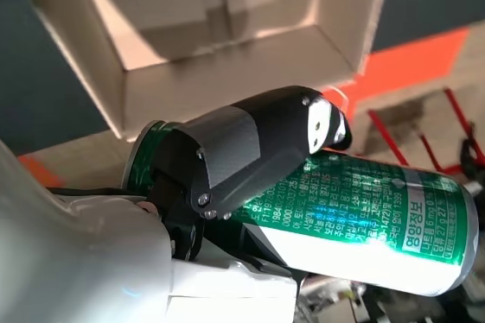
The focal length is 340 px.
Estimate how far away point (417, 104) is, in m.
1.828
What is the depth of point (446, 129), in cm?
214.1
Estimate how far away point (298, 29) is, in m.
0.360
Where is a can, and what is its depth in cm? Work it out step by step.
Location: (388, 225)
Edge pixels: (345, 278), (369, 160)
Span in pixels = √((369 − 345)² + (278 − 160)²) = 120 px
Physical span ≈ 4.6 cm
Distance from the camera = focal length × physical span ÷ span in pixels = 340 × 4.6 ÷ 120 = 13.0 cm
